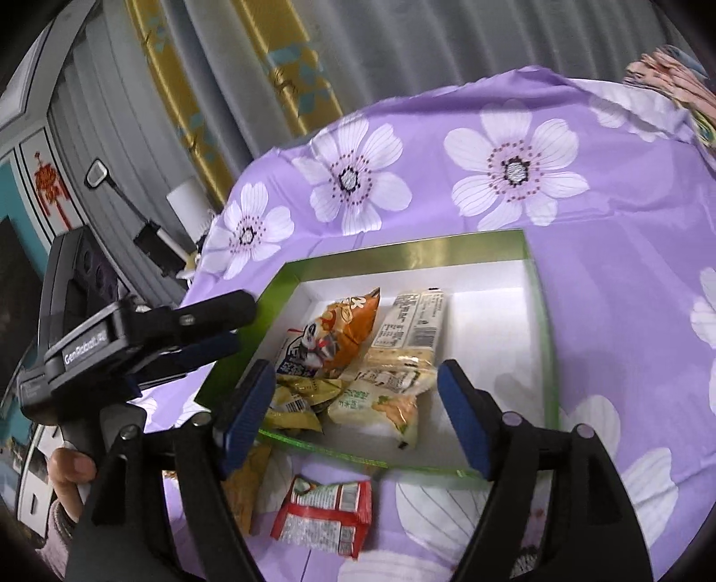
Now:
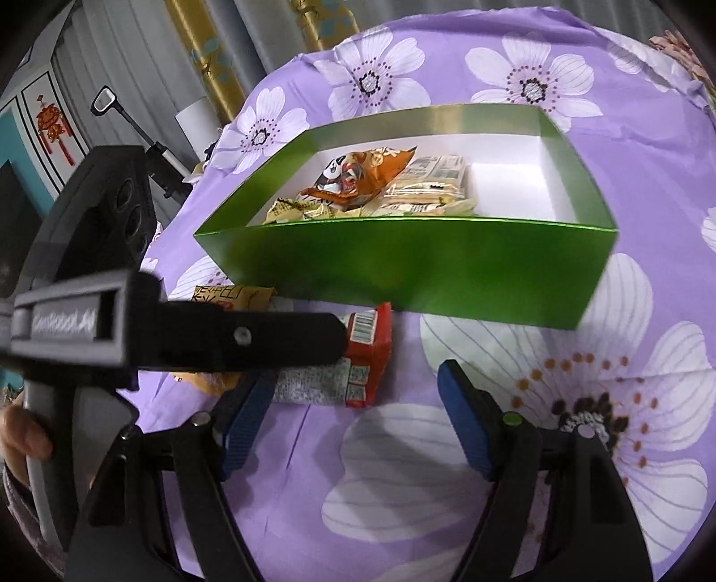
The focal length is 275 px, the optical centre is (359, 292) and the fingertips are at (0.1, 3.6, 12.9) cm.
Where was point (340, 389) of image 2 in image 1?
[333, 545]
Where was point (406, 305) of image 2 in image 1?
[383, 475]
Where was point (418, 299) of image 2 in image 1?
[393, 472]
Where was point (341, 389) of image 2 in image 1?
[334, 545]
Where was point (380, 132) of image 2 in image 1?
[360, 267]
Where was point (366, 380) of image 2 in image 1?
[353, 539]
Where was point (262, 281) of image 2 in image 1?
[261, 442]
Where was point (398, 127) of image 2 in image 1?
[376, 263]
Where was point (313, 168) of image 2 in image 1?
[298, 302]
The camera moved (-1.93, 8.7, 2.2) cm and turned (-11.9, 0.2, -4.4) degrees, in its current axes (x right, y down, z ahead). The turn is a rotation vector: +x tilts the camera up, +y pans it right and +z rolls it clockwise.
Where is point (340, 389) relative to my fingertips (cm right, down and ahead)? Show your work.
Same point in image 1: (333, 545)
Lens distortion: too large to triangulate
Depth ~ 13.1 cm
Right of the camera ~ -1.0 cm
Down from the camera ~ 4.8 cm
From the fingertips = (right, down, depth) - fingertips = (-1.0, 4.8, 13.1) - (0.1, 3.6, 12.9) = (-1.1, 1.2, 0.2) cm
Between the fingers? maybe
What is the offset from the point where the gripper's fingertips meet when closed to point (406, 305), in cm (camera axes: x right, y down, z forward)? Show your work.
Same point in image 1: (383, 475)
Lens distortion: too large to triangulate
Depth ~ 16.1 cm
Right of the camera = (x - centre x) * depth / focal length = (406 - 359) * 16.1 / 275 = 2.8 cm
Down from the camera = (y - centre y) * depth / focal length = (305 - 292) * 16.1 / 275 = 0.8 cm
From the fingertips = (right, down, depth) - fingertips = (2.8, 0.8, 16.1) - (0.1, 3.6, 12.9) = (2.7, -2.8, 3.2) cm
Between the fingers? no
